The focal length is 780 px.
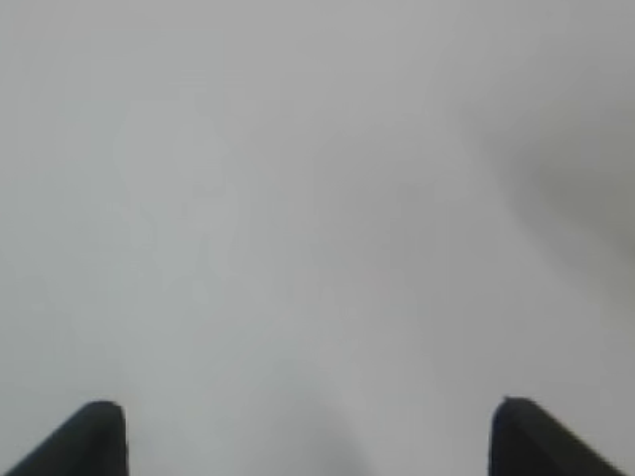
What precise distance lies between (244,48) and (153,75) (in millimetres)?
35

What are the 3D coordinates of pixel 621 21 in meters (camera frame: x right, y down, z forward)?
(0.113, -0.081, 0.300)

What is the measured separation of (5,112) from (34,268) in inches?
2.87

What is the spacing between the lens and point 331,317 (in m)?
0.208

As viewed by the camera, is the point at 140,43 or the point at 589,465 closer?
the point at 589,465

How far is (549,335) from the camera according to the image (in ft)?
0.675

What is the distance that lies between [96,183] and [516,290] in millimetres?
130

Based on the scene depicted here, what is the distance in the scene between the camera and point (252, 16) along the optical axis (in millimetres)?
302

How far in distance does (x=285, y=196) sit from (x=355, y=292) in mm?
42

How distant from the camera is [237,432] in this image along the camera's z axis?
186 mm

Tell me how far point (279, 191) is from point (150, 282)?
0.050 metres

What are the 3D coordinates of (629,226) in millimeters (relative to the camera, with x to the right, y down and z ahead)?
(90, -3, 232)

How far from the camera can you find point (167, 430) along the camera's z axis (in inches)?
7.32

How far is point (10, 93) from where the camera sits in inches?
10.68

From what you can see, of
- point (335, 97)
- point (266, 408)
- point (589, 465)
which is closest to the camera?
point (589, 465)

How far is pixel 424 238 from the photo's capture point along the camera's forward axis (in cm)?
22.8

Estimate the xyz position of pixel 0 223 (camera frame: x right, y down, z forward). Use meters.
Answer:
(-0.094, -0.004, 0.231)

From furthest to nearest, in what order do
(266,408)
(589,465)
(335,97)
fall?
1. (335,97)
2. (266,408)
3. (589,465)

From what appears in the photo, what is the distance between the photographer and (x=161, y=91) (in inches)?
10.72

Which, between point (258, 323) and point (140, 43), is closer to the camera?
point (258, 323)

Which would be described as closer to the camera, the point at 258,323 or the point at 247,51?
the point at 258,323

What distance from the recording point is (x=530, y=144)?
0.837ft

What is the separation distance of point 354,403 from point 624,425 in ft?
0.210
